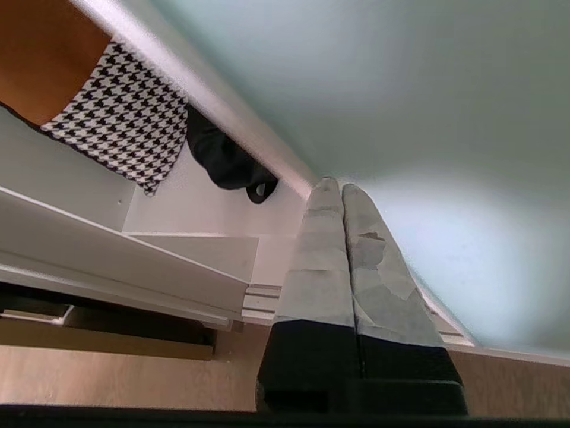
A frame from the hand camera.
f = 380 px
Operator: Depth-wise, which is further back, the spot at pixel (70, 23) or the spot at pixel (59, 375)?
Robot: the spot at pixel (59, 375)
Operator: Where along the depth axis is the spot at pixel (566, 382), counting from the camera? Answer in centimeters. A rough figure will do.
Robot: 74 centimetres
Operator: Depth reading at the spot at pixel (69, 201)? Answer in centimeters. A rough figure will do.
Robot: 67 centimetres
